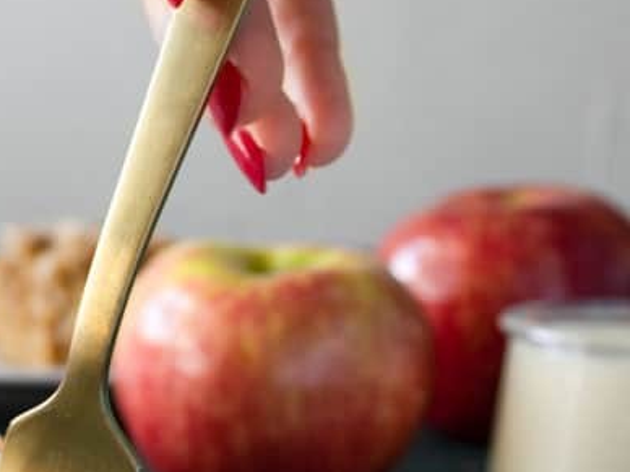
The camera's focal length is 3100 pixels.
* **the red apple near (x=271, y=372) z-depth (millimeters):** 751
